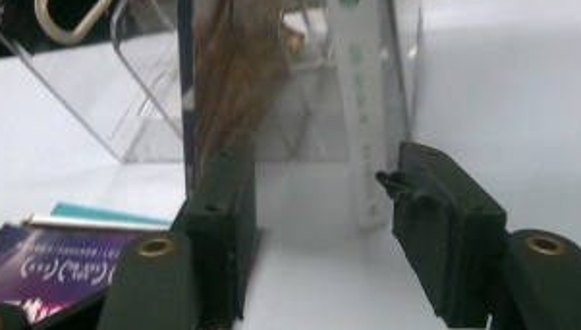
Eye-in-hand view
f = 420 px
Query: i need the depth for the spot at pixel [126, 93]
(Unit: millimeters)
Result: That's 359 millimeters.
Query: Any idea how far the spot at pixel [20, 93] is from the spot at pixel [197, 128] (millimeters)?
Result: Roughly 414 millimeters in a straight line.
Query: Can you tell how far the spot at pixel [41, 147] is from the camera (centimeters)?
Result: Depth: 40.0 centimeters.
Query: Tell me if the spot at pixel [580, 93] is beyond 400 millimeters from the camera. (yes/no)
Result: No.
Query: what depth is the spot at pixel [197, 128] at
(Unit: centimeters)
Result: 18.0 centimeters, roughly.
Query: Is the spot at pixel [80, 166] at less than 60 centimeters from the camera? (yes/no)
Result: Yes.
